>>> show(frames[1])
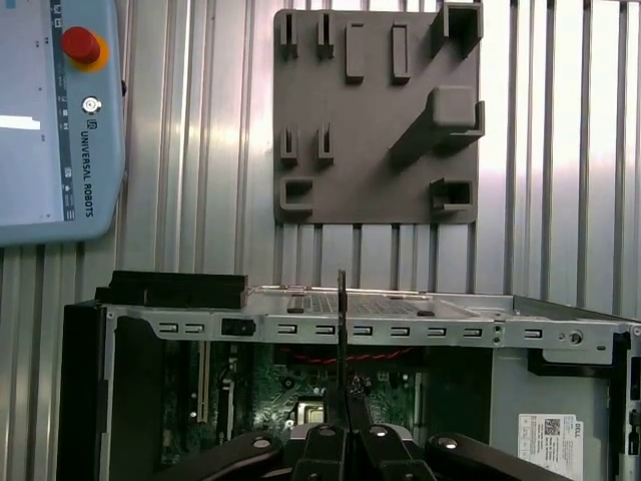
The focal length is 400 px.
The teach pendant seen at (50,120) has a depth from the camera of 36.4 cm.
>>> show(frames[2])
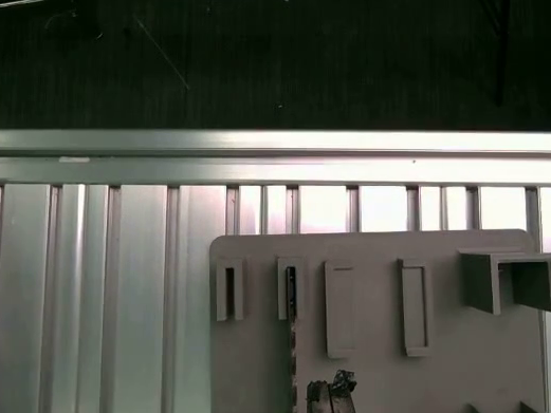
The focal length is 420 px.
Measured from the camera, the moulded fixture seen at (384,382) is 25.7 cm away.
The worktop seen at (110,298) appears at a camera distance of 27.4 cm.
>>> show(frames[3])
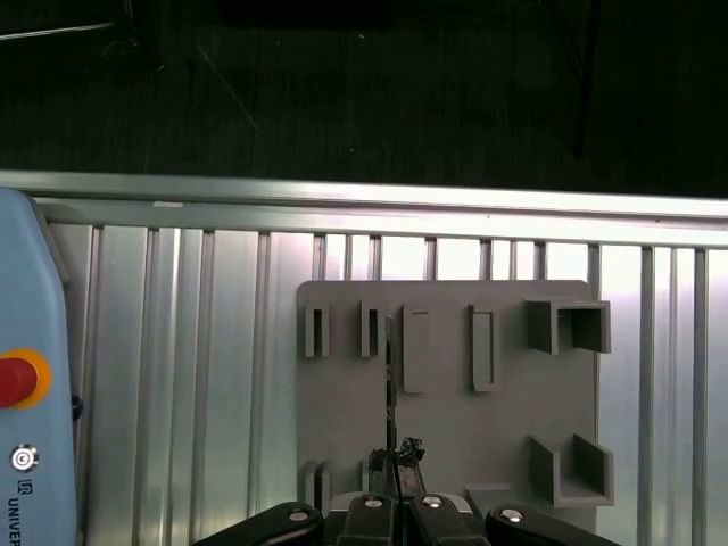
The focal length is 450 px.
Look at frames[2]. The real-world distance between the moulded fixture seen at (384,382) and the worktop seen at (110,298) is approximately 18.3 cm.
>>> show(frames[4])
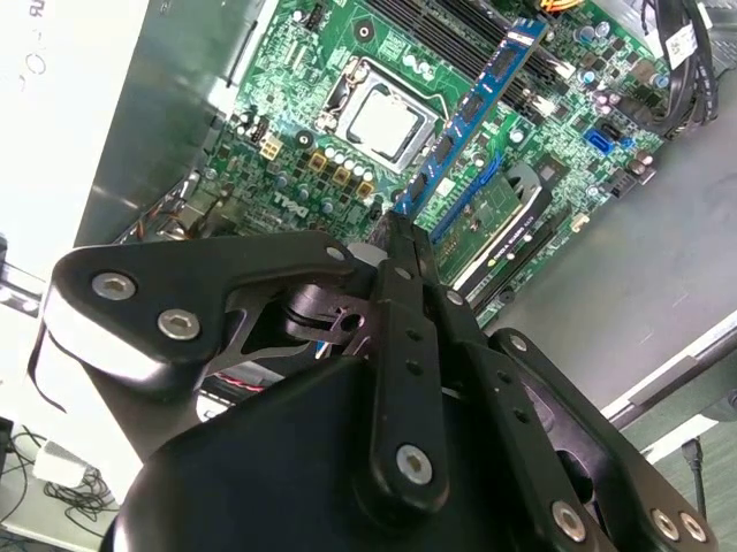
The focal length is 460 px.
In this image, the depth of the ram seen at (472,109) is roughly 17.0 cm.
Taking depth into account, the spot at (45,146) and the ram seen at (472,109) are 15.6 cm apart.
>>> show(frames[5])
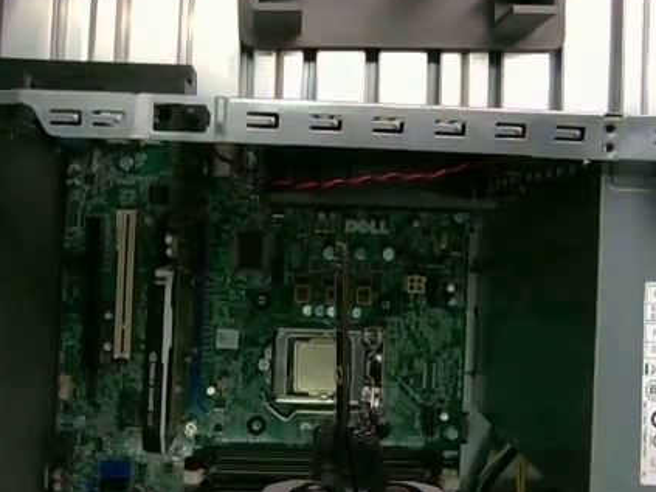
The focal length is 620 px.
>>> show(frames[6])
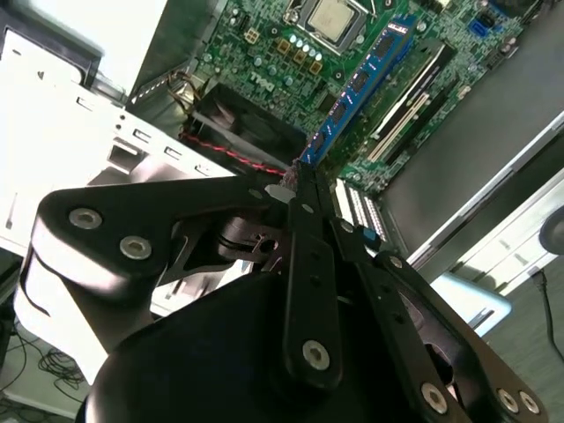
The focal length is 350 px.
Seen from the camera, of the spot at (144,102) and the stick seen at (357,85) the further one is the spot at (144,102).
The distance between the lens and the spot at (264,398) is 6.0 cm.
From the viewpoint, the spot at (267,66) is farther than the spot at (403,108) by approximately 5.2 cm.
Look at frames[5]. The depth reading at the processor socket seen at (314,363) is 36.9 cm.
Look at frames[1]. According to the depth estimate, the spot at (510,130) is 40.9 cm from the camera.
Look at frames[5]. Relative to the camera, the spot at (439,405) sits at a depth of 38.1 cm.
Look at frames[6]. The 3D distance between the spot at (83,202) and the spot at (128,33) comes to 17.1 cm.
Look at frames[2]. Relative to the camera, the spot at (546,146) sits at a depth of 26.9 cm.
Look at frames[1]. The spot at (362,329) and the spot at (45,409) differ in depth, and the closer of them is the spot at (362,329).
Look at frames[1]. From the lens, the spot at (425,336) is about 23.3 cm away.
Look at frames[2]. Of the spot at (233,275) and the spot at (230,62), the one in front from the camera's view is the spot at (233,275).
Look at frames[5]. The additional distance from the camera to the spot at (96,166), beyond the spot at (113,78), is 12.6 cm.
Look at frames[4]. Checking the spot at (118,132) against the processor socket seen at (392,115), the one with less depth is the spot at (118,132).
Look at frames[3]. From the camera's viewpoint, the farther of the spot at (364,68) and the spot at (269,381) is the spot at (364,68).
